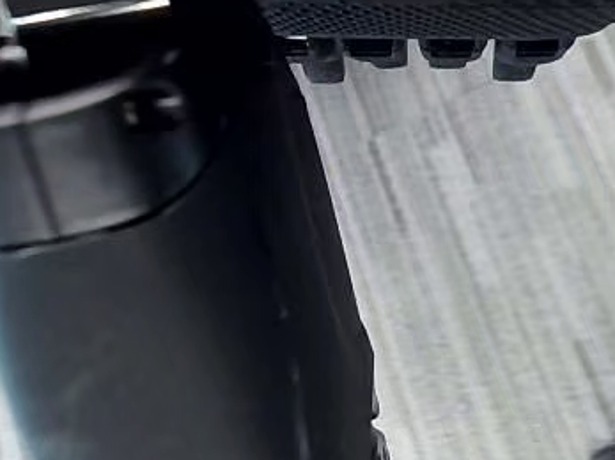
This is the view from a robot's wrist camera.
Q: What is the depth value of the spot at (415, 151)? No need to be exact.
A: Approximately 633 mm
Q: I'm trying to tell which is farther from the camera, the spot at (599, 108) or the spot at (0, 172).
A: The spot at (599, 108)
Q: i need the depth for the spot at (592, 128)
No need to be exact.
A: Approximately 540 mm
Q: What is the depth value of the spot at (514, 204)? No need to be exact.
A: Approximately 579 mm
